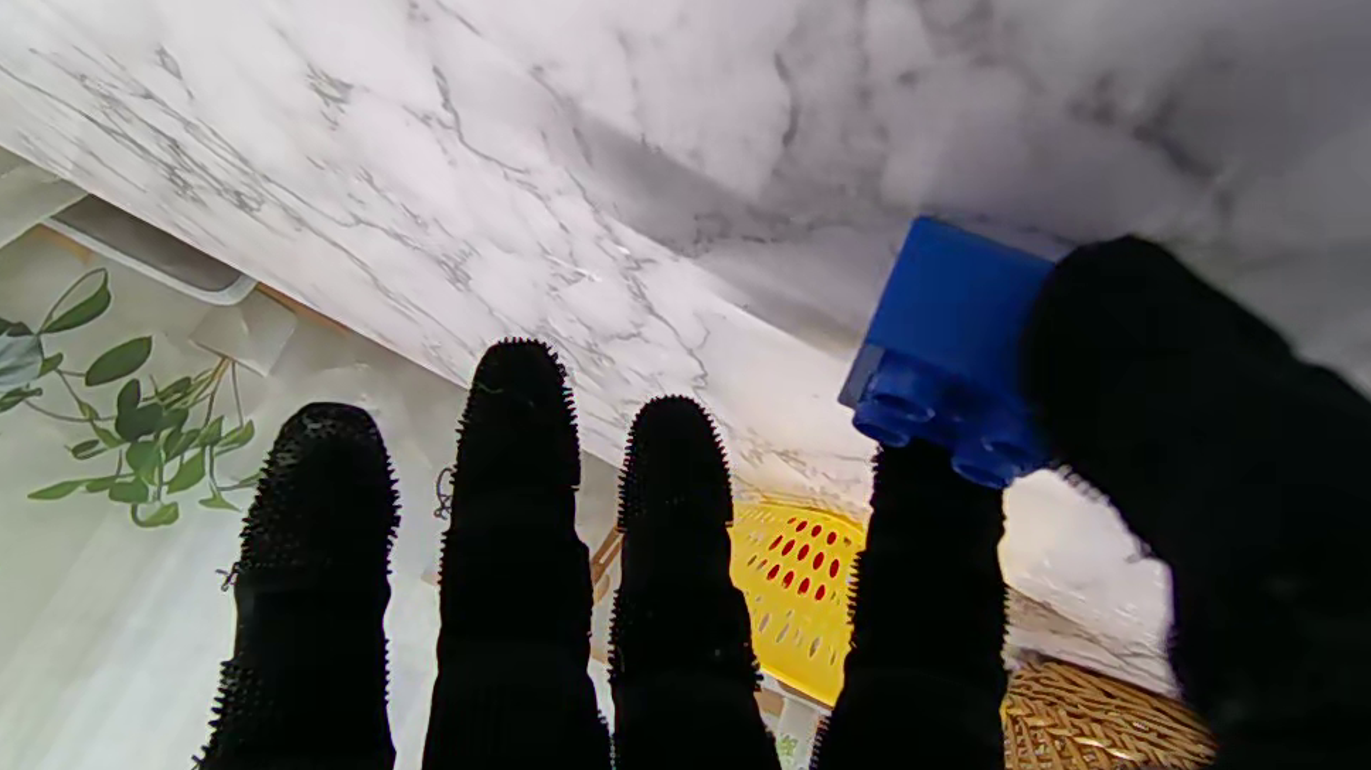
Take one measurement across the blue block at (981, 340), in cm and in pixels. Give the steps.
Real span ≈ 2.7 cm
Endpoints: (939, 444), (1019, 249)
Span in the image = sqrt((1019 - 939)^2 + (444 - 249)^2) = 211 px
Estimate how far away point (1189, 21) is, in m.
0.062
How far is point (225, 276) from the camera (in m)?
0.712
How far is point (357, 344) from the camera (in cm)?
74.3
